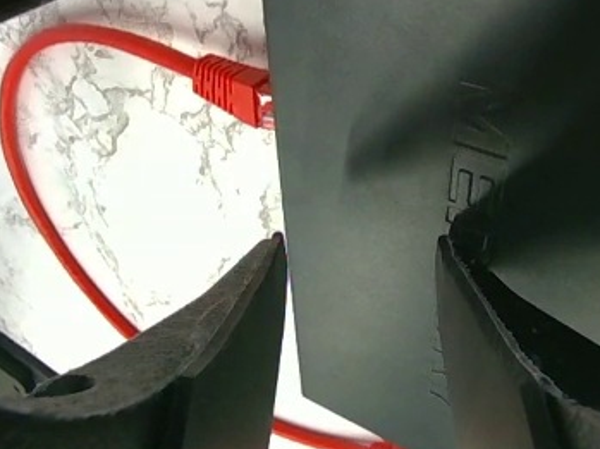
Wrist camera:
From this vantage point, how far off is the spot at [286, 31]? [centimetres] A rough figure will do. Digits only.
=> 14
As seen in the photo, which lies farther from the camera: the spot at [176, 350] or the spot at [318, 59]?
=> spot at [318, 59]
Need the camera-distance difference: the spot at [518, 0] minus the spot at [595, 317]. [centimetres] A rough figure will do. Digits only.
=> -3
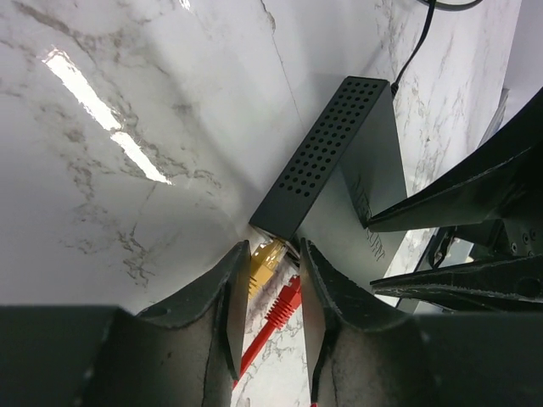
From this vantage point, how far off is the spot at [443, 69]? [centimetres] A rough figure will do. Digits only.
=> 31
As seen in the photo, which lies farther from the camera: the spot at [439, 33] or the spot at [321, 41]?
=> spot at [439, 33]
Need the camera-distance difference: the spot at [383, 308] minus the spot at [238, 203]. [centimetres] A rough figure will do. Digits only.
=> -7
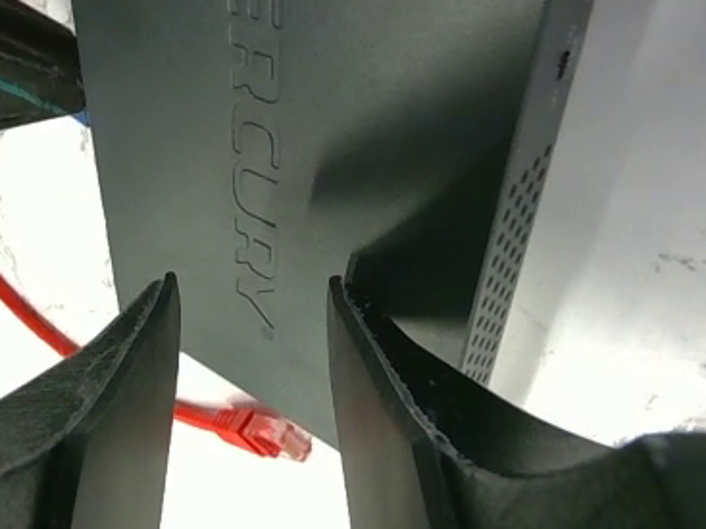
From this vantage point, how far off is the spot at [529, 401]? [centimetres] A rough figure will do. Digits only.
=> 18
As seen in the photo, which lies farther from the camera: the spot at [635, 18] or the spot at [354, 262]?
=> spot at [354, 262]
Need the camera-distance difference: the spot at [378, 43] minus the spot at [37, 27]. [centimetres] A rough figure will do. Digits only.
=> -5
